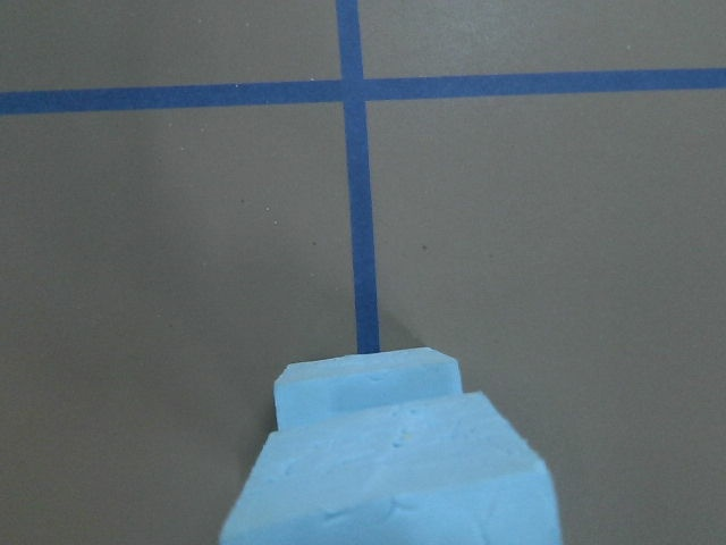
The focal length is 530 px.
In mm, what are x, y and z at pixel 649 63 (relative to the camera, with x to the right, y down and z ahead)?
(133, -98, 243)

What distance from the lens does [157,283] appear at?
22.4cm

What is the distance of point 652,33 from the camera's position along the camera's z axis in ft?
0.80

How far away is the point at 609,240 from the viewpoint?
237mm

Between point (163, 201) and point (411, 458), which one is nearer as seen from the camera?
point (411, 458)

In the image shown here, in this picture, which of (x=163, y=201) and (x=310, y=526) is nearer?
(x=310, y=526)

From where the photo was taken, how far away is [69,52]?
0.23 meters

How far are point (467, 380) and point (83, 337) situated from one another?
16.5 cm

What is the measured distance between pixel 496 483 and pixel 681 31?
24.3 centimetres

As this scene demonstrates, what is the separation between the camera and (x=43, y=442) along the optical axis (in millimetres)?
218

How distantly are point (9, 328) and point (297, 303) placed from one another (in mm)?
120

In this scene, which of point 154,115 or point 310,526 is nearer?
point 310,526

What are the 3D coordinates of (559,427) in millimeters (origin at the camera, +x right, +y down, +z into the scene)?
(87, 67, 232)

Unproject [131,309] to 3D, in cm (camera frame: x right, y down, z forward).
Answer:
(-9.8, 1.5, 22.3)

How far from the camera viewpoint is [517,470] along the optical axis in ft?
0.34

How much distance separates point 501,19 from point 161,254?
0.18 meters

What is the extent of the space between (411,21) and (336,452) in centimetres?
19.4

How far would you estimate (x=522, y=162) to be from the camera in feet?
0.78

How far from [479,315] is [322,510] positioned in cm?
14.6

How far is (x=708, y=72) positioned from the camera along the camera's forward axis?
24.4 cm

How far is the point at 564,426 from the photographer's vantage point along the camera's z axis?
232mm
